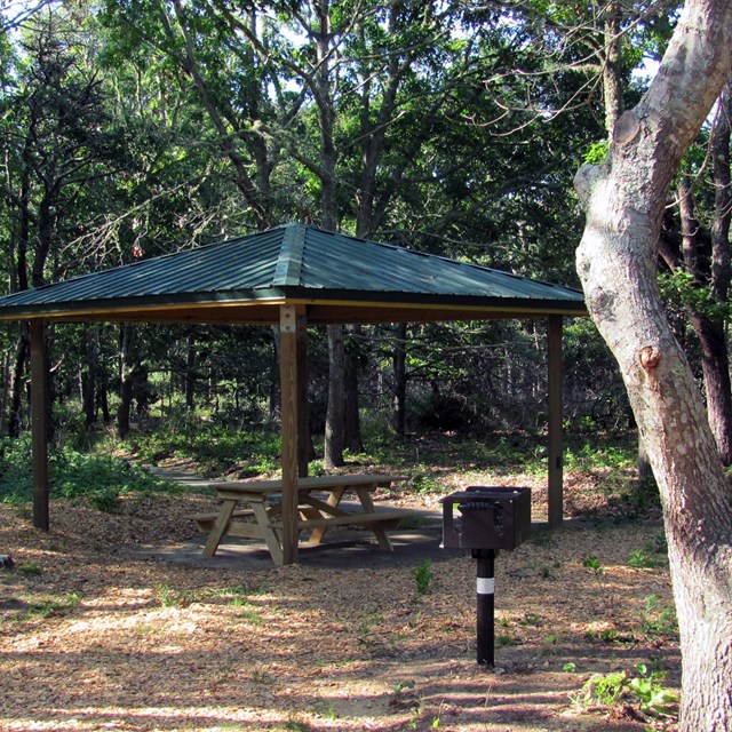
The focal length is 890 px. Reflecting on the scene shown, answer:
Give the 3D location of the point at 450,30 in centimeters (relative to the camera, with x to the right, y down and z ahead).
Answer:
(141, -562, 1495)

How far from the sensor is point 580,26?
28.0 feet

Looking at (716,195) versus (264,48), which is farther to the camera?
(264,48)

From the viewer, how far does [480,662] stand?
4.74m

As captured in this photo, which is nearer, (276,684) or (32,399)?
(276,684)

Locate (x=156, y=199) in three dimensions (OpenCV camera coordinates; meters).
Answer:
(-3.66, -2.90, 15.57)

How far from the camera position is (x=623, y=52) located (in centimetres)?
1218

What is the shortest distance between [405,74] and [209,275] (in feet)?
31.2

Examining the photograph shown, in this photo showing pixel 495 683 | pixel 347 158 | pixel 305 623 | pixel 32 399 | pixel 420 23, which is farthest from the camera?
pixel 347 158

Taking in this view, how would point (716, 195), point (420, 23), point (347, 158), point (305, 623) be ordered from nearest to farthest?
point (305, 623), point (716, 195), point (420, 23), point (347, 158)

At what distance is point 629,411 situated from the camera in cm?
2059

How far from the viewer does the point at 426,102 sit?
16.5m

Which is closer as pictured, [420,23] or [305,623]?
[305,623]

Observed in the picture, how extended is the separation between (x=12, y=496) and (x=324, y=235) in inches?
199

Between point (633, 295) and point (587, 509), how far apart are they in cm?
798

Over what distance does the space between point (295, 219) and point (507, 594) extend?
1079 cm

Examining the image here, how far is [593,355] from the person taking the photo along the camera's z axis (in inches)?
814

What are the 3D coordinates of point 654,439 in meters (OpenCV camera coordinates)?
(1.13, 0.29, 3.48)

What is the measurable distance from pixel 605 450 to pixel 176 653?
1255 centimetres

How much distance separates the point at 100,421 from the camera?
26.6 metres

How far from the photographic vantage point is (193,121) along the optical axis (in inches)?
677

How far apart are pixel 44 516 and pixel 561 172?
38.5ft

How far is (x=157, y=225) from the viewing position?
56.0 ft
